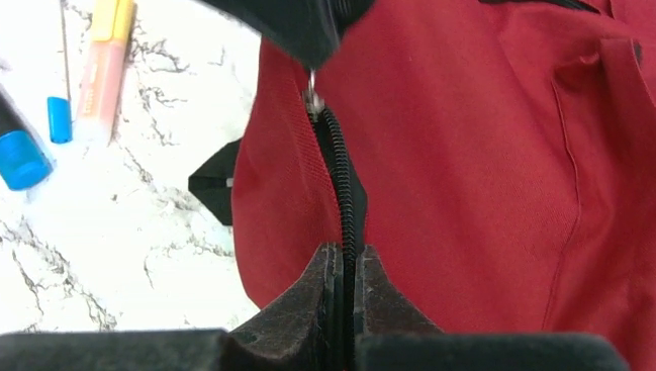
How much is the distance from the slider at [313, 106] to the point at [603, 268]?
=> Around 17.2cm.
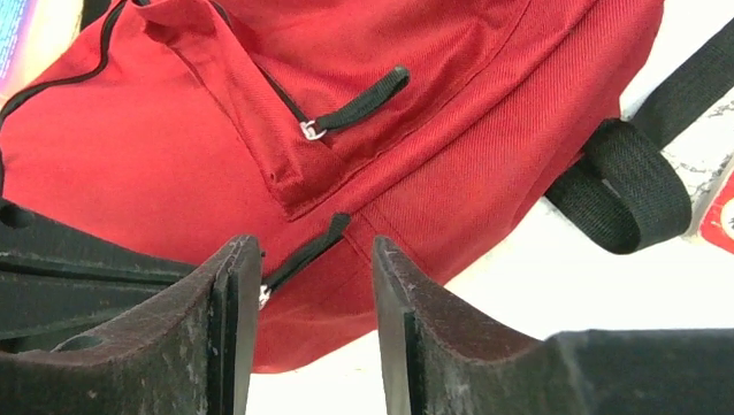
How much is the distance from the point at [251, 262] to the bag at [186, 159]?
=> Around 18.6cm.
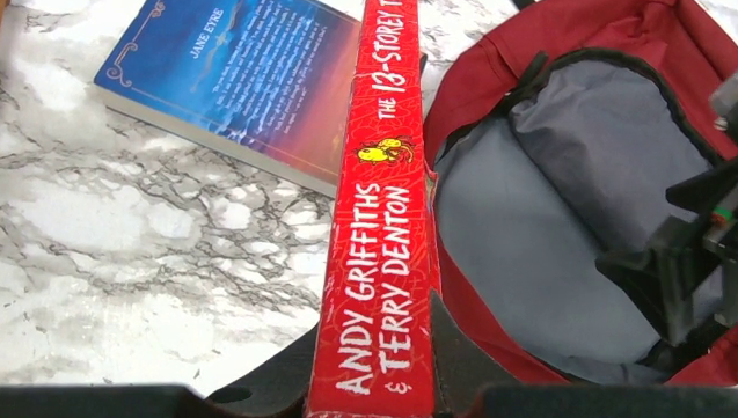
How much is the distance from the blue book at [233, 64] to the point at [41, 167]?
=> Around 15.1cm.
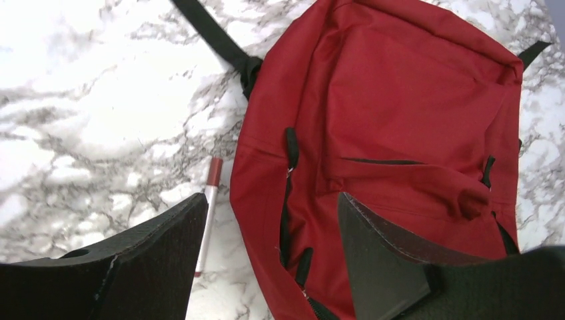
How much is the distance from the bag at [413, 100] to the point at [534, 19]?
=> Around 41.1cm.
